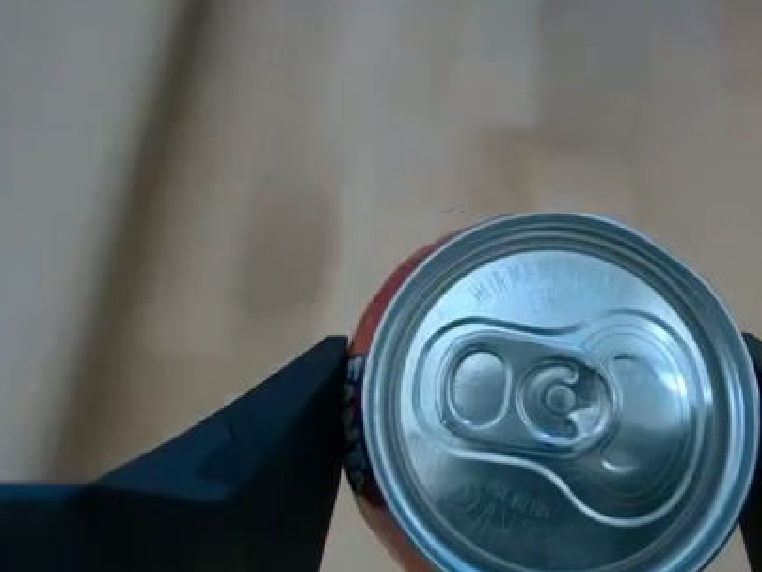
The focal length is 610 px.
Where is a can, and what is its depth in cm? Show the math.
Location: (554, 416)
Edges: (347, 400), (757, 400)
Apparent size = 757 − 347 = 410 px
Actual size ≈ 5.5 cm
Depth = focal length × actual size ÷ apparent size = 610 × 5.5 ÷ 410 = 8.2 cm
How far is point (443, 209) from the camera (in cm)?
29.2
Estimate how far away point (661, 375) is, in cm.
8.5
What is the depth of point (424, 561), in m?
0.078
